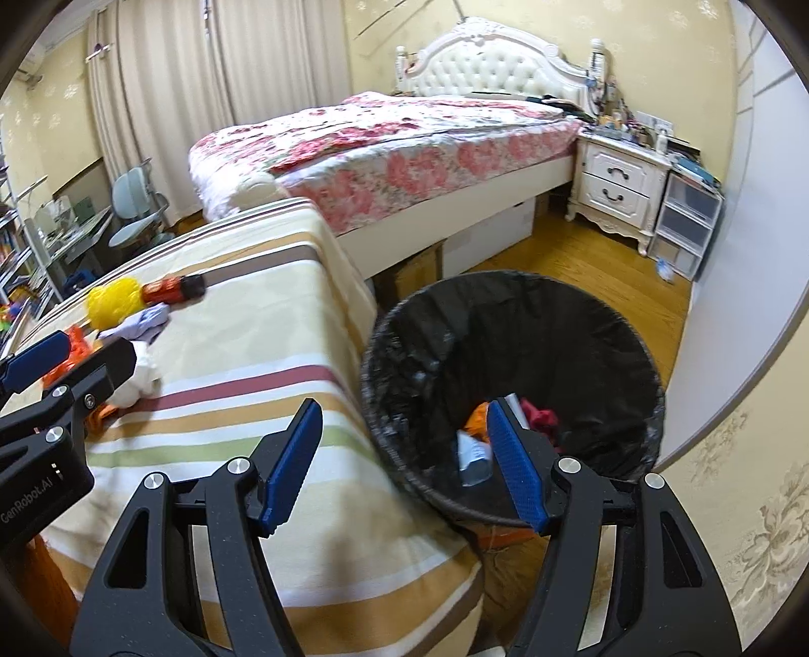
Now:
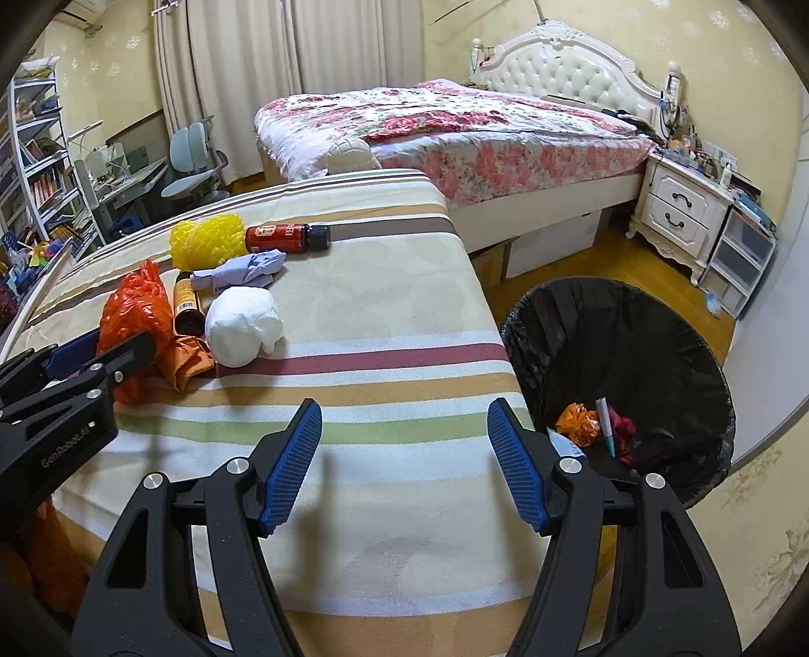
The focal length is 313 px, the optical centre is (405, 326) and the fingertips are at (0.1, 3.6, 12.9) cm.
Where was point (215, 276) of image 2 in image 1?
[115, 334]
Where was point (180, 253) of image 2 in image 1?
[94, 316]
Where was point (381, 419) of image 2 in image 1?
[214, 440]
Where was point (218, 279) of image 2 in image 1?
[117, 336]
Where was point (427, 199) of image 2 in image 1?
[296, 228]
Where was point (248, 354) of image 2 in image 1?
[130, 398]
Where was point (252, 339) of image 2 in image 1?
[130, 385]
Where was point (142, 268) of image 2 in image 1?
[71, 332]
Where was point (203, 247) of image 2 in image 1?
[107, 310]
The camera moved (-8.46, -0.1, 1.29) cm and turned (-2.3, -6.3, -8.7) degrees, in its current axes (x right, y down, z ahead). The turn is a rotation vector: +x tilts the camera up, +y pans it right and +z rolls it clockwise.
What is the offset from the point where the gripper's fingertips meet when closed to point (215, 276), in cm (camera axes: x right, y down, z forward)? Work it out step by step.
Match in image 1: (115, 334)
Lens distortion: too large to triangulate
Estimated depth ≈ 18.6 cm
Right of the camera ≈ -13.2 cm
Down from the camera ≈ -3.5 cm
Offset = (right, down, depth) - fingertips = (-13.2, -3.5, 18.6) - (0.1, 3.6, 12.9) = (-13.3, -7.1, 5.7) cm
Would closing now pinch that exact spot? no
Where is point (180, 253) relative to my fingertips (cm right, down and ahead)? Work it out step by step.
Match in image 1: (94, 316)
Lens distortion: too large to triangulate
Estimated depth ≈ 19.5 cm
Right of the camera ≈ -17.8 cm
Down from the camera ≈ -5.8 cm
Offset = (right, down, depth) - fingertips = (-17.8, -5.8, 19.5) - (0.1, 3.6, 12.9) = (-17.9, -9.4, 6.6) cm
Would closing now pinch that exact spot? no
